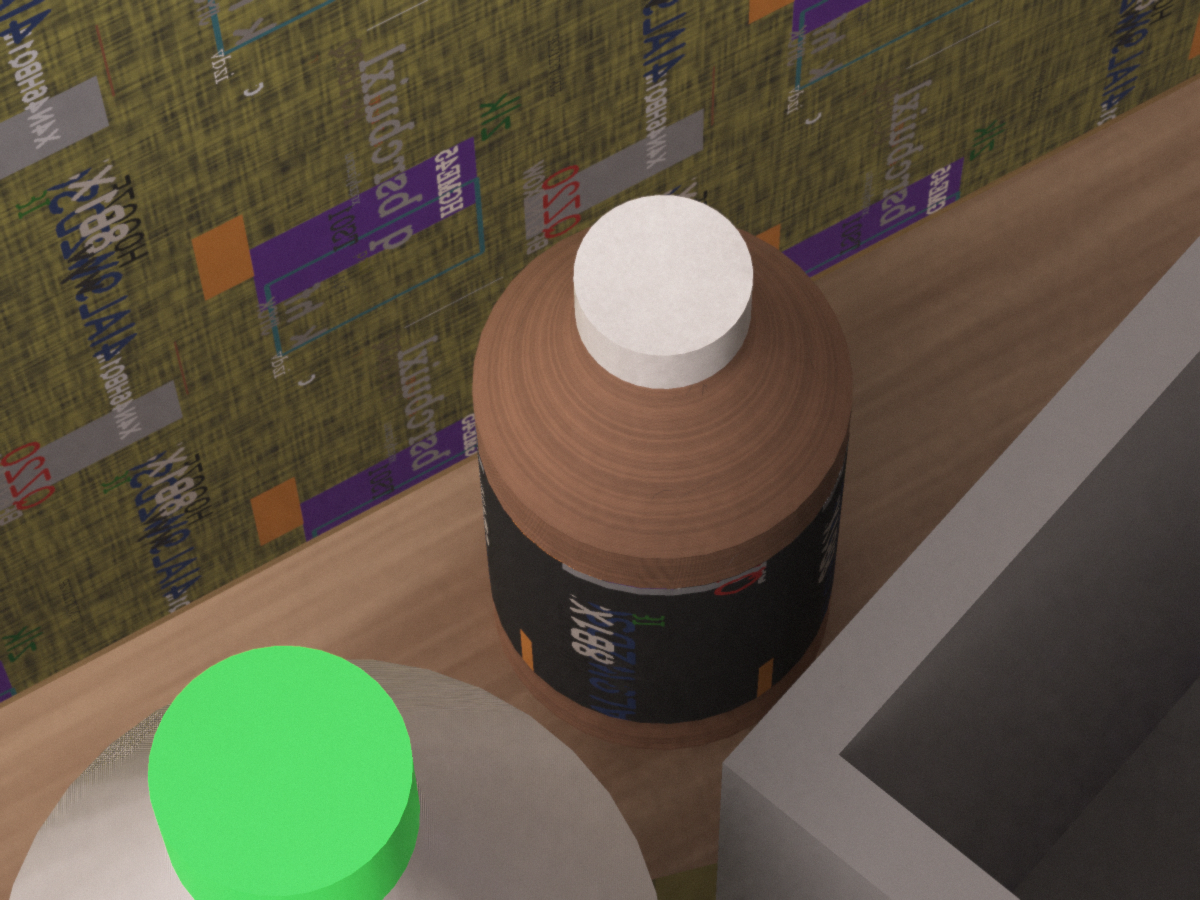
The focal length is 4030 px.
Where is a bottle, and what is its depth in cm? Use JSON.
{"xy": [661, 473], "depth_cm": 69.0}
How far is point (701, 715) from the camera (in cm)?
77.1
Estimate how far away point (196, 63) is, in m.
0.958
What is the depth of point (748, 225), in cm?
120.6
